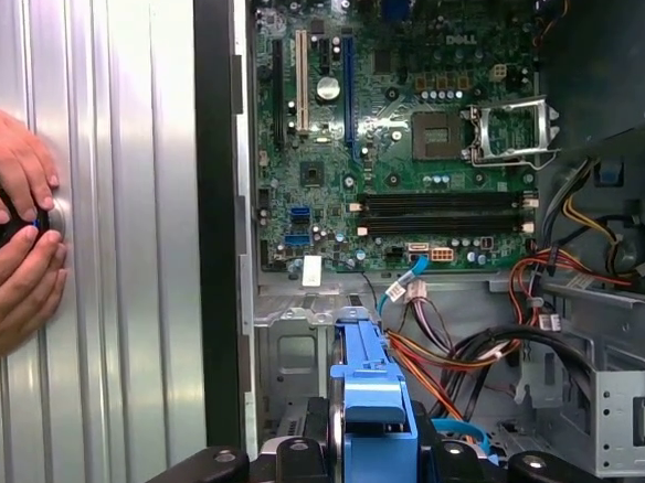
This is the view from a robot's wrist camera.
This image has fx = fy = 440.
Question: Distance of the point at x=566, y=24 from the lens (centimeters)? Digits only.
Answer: 34.2

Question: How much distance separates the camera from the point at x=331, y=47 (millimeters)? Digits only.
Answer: 383

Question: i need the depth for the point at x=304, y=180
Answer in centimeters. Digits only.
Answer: 38.6

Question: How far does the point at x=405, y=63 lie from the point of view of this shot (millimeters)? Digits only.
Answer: 384

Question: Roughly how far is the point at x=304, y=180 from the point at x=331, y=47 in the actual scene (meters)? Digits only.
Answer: 0.117

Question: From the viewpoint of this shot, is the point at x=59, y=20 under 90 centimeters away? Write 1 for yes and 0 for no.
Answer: 1

